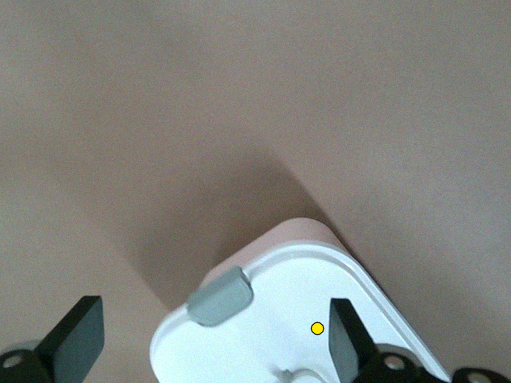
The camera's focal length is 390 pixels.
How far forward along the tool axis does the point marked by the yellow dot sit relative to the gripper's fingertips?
17.3 centimeters in the pointing direction.
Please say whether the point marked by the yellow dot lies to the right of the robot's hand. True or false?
True
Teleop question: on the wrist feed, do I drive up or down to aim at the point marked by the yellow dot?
Needs to go down.
